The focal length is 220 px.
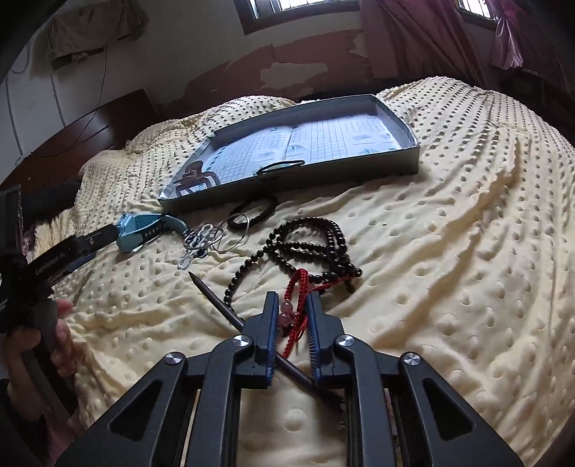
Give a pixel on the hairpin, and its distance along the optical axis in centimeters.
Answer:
[230, 316], 12.8 centimeters

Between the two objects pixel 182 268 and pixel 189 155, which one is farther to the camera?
pixel 189 155

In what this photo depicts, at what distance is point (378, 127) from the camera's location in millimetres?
299

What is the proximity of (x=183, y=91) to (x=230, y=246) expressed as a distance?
5.054ft

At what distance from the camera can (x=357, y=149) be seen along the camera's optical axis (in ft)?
0.867

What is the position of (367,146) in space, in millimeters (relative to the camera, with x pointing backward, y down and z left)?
(-265, -130, -106)

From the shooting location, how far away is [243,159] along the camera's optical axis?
1.087 ft

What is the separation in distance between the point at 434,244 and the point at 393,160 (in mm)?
110

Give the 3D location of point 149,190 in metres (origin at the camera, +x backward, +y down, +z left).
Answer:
(-0.328, -0.093, 0.246)

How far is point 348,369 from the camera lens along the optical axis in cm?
6.8

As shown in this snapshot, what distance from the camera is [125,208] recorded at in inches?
11.99

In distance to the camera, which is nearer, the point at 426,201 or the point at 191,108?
the point at 426,201

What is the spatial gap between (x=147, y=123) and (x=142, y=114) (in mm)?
84

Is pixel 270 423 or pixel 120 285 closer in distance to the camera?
pixel 270 423

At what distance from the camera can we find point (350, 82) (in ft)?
2.959

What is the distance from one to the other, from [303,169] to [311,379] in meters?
0.186

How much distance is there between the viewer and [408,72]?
71.4cm

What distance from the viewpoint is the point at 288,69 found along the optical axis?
3.068 ft
